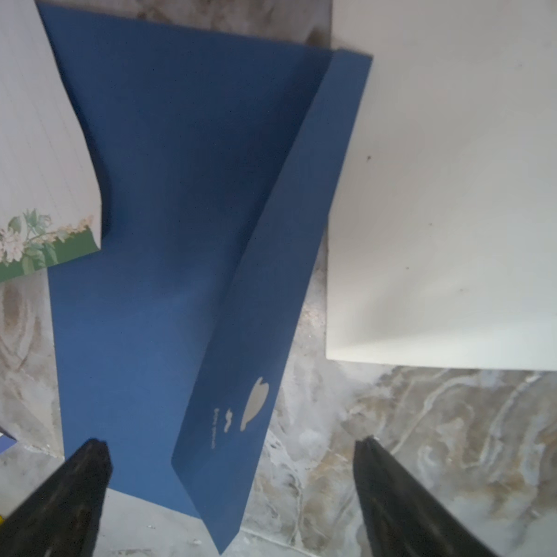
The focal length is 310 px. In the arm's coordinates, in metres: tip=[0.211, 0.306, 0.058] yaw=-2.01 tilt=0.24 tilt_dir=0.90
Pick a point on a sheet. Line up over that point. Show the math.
Sheet: pixel (507, 225)
Where the gripper would land: (248, 401)
Error right in the picture ~ 0.075 m
Error up in the picture ~ 0.059 m
Picture right, in the arm's axes = (cos(yaw), sin(yaw)) = (cos(-2.01), sin(-2.01)) = (-0.425, -0.905)
Picture up, in the arm's axes = (-sin(yaw), cos(yaw)) = (0.905, -0.425)
Move = error right * picture right + error up * picture up = 0.075 * (-0.425, -0.905) + 0.059 * (0.905, -0.425) = (0.022, -0.093) m
Goal = tip + move = (0.211, 0.306) + (0.022, -0.093) = (0.233, 0.213) m
Length of the move = sqrt(0.022**2 + (-0.093)**2) = 0.096 m
Lined up before moving (within 0.02 m)? 0.096 >= 0.02, so no
